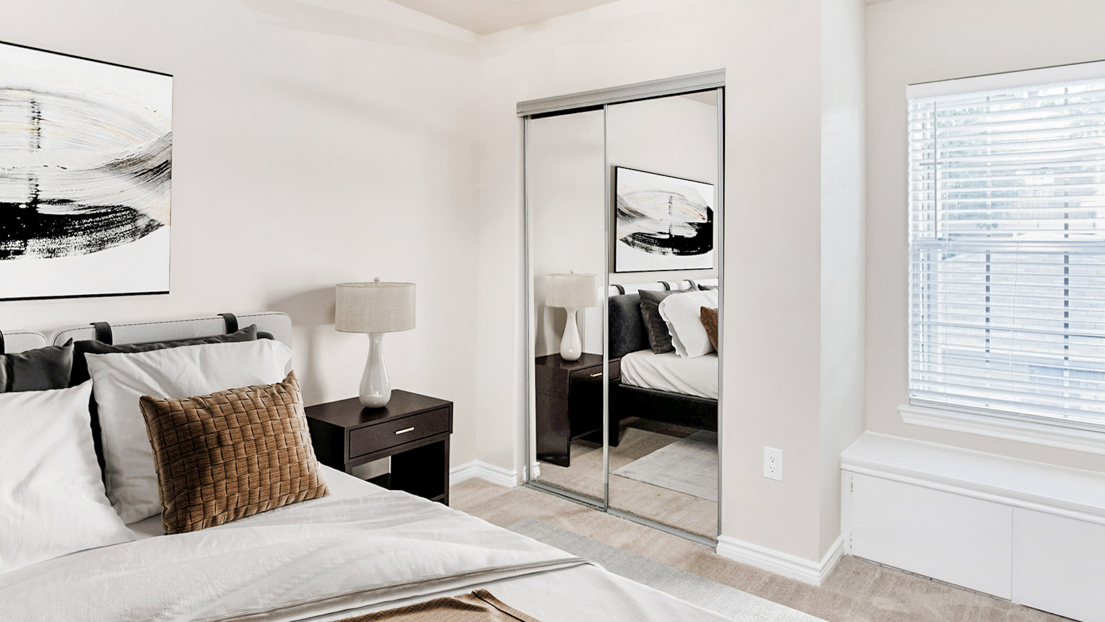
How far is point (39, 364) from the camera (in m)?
1.94
